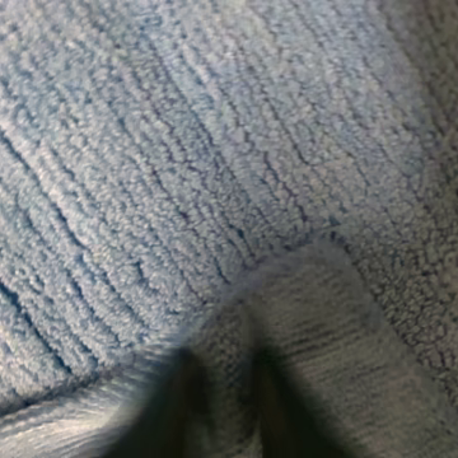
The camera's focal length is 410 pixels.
1. Does the extended centerline of the gripper come within 3 cm of the cloth at (84, 152)?
[A] Yes
[B] No
B
2. Report the distance the cloth at (84, 152) lies ahead of the fingertips along the gripper's heading.
[A] 2 cm
[B] 3 cm
A
